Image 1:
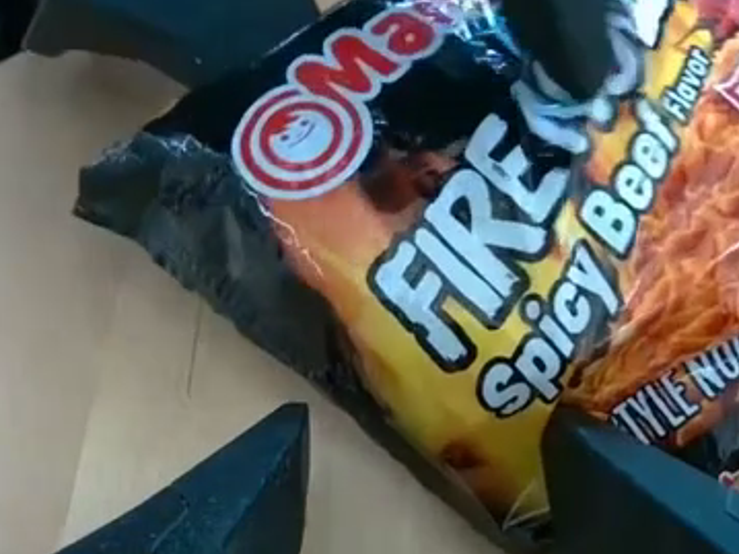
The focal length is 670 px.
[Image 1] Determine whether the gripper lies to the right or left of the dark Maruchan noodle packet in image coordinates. left
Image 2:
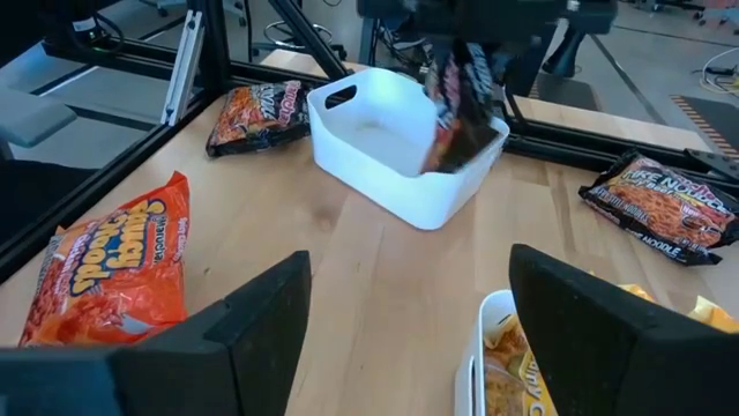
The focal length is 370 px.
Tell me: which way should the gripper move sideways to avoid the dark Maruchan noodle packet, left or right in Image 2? left
